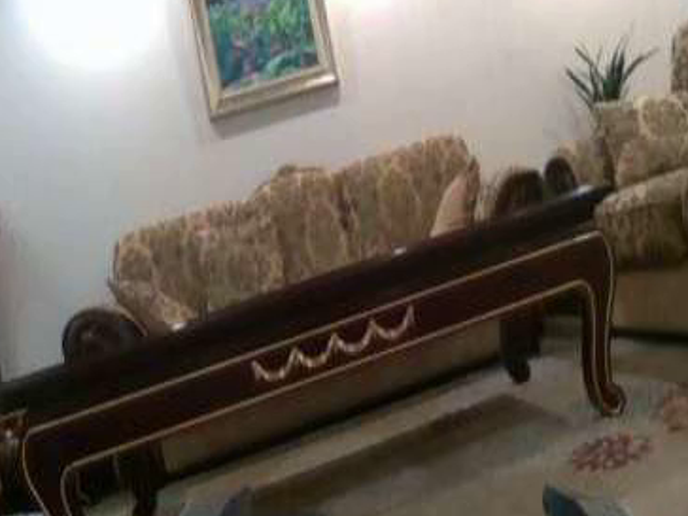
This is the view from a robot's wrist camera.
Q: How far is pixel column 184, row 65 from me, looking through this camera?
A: About 12.3 feet.
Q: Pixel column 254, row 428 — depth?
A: About 9.2 feet.
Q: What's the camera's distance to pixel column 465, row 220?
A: About 10.0 feet.
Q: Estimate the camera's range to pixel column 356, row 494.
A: About 6.1 feet.
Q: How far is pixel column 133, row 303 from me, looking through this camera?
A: About 9.5 feet.
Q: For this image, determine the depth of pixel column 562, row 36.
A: About 13.0 feet.
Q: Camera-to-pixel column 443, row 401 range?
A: About 8.4 feet.
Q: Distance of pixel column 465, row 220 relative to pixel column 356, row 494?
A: About 4.9 feet.
